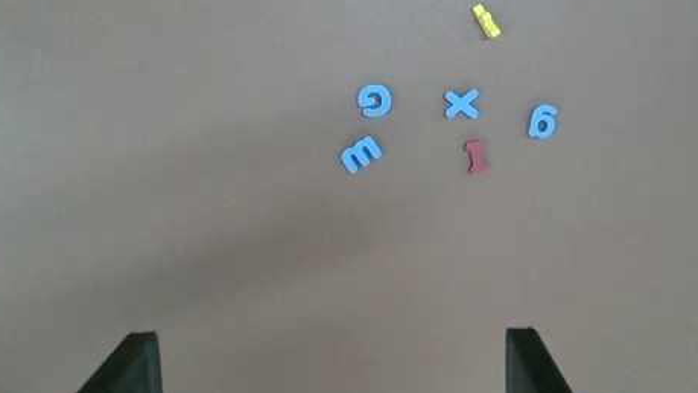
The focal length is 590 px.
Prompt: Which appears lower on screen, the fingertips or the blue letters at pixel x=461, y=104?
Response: The fingertips.

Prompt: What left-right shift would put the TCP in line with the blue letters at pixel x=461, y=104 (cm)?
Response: Right by 10.0 cm.

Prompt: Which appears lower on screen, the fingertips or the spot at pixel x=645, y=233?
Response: The fingertips.

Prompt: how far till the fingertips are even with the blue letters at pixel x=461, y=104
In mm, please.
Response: 410 mm.

